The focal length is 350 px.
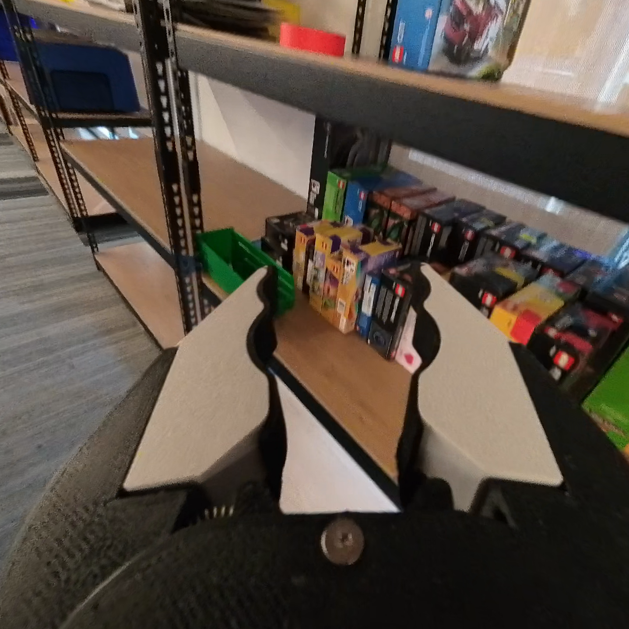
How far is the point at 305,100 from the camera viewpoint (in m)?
0.431

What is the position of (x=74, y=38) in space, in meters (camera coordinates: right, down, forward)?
(-1.452, -1.704, 2.239)

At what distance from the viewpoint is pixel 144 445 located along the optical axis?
0.073 m

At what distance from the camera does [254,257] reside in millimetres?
898

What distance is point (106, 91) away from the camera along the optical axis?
213.1cm

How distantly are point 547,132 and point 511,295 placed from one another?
332 millimetres

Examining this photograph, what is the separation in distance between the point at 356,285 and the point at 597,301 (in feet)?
1.368

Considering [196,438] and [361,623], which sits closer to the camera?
[361,623]

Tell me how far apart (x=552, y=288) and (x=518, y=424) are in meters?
0.591

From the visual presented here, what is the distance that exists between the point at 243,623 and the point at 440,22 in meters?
0.629

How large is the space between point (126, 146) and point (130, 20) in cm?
112.5

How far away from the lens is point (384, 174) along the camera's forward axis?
930mm

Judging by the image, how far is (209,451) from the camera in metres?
0.070

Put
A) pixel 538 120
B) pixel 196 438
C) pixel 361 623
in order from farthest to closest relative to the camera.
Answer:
pixel 538 120 → pixel 196 438 → pixel 361 623

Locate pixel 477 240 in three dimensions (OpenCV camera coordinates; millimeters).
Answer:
(349, -157, 708)

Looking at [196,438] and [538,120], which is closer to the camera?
[196,438]

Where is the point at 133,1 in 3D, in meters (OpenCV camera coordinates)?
(-0.333, -0.588, 0.667)

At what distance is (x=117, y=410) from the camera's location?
0.264ft

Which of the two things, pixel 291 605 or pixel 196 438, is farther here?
pixel 196 438

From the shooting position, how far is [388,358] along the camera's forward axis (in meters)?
0.746

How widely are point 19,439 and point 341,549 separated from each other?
5.272 ft

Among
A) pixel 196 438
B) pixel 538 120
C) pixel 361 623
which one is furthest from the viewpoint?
pixel 538 120

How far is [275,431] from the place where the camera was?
2.96 inches
